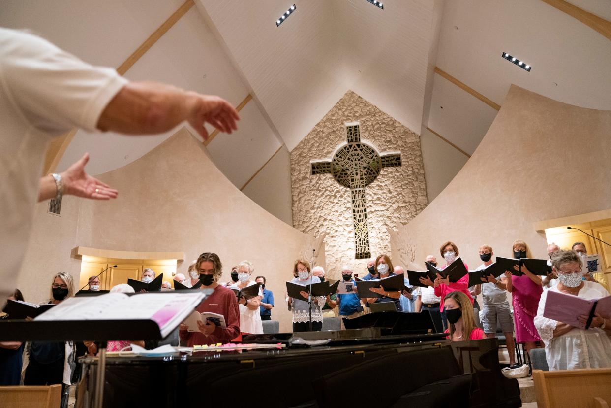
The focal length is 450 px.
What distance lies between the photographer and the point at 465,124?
372 inches

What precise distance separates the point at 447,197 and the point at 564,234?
187cm

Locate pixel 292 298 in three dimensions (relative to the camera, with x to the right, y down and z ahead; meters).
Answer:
(-0.16, 1.19, 5.67)

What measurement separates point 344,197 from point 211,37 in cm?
489

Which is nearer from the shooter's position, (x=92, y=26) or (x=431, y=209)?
(x=92, y=26)

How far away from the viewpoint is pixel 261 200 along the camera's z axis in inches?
441

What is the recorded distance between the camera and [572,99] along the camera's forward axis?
6.61 m

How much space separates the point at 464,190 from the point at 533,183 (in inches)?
42.4

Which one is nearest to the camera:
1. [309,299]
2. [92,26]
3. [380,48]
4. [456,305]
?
[456,305]

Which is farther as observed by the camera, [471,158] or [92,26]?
[471,158]

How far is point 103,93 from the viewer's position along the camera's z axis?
82cm

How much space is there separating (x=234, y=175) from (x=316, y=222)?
220 centimetres

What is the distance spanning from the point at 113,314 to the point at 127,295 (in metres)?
0.22

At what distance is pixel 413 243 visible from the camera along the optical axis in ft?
27.9

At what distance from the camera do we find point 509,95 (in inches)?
293

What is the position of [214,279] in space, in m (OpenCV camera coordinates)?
(-0.60, 0.50, 2.99)

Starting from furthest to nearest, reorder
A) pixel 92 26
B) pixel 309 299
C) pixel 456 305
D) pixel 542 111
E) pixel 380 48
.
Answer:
1. pixel 380 48
2. pixel 542 111
3. pixel 92 26
4. pixel 309 299
5. pixel 456 305

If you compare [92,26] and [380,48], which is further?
[380,48]

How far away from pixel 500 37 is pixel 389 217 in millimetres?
4737

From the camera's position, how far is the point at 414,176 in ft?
34.7

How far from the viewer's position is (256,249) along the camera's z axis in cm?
839

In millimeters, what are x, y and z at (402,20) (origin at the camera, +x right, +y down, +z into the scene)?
(1644, -3117, 7699)

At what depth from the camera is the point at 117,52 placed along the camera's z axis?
6.23 m
